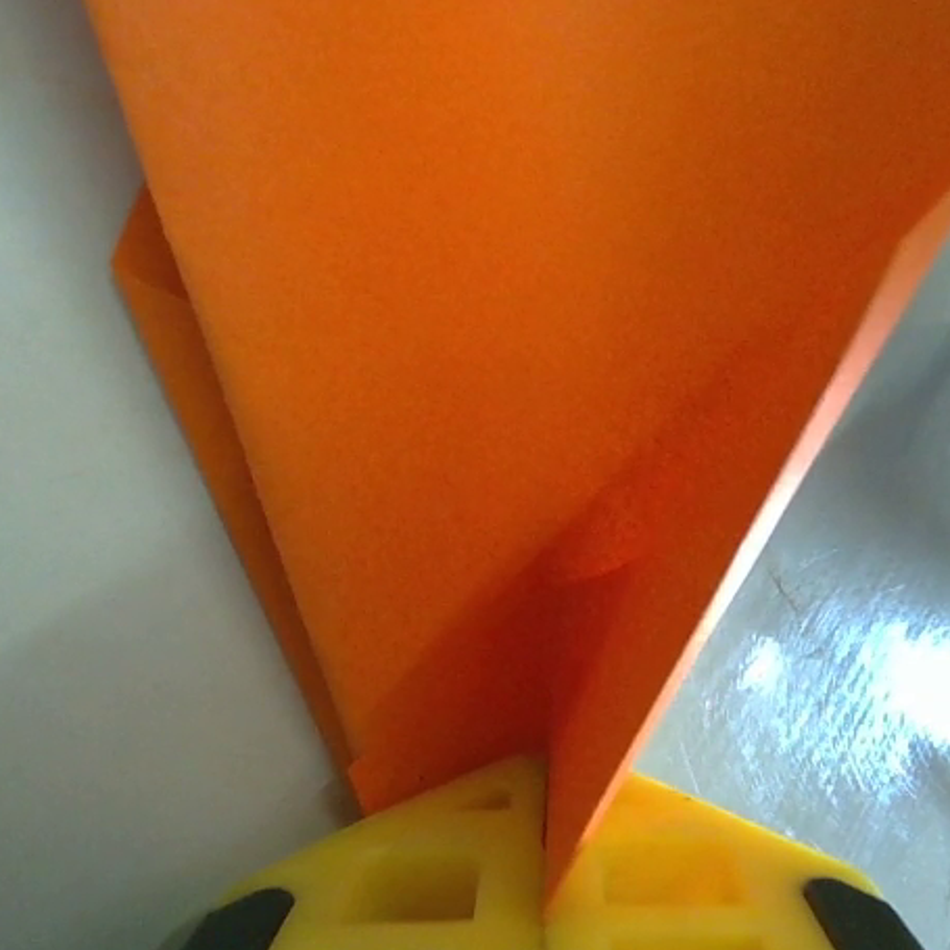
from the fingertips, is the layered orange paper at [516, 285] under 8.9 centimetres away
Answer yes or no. Yes
